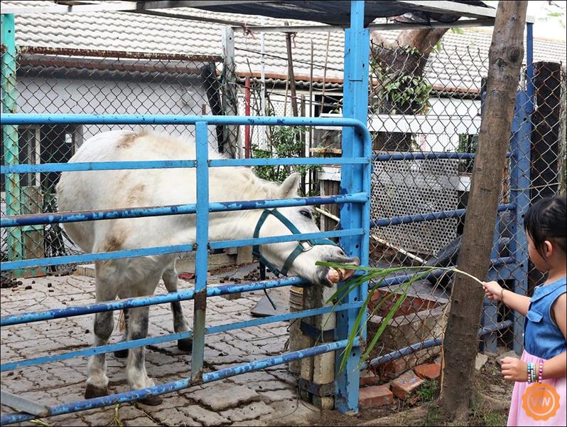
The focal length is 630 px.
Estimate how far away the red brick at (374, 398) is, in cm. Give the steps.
Edge pixels: (358, 398), (393, 394)
Actual span ≈ 23.2 cm
Apparent span = √((393 - 358)² + (398 - 394)²) = 35 px
Depth = focal length · actual span / apparent span = 630 · 23.2 / 35 = 417.6 cm
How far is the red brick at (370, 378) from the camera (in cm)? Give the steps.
Edge pixels: (359, 379), (379, 379)
Actual span ≈ 14.0 cm
Apparent span = 379 - 359 = 20 px
Depth = focal length · actual span / apparent span = 630 · 14.0 / 20 = 441.0 cm
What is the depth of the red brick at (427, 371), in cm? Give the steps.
Edge pixels: (413, 370), (440, 370)
Actual span ≈ 19.3 cm
Apparent span = 440 - 413 = 27 px
Depth = focal length · actual span / apparent span = 630 · 19.3 / 27 = 450.3 cm
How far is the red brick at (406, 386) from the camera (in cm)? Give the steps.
Edge pixels: (393, 395), (421, 378)
Actual span ≈ 22.2 cm
Apparent span = √((421 - 393)² + (395 - 378)²) = 33 px
Depth = focal length · actual span / apparent span = 630 · 22.2 / 33 = 423.8 cm
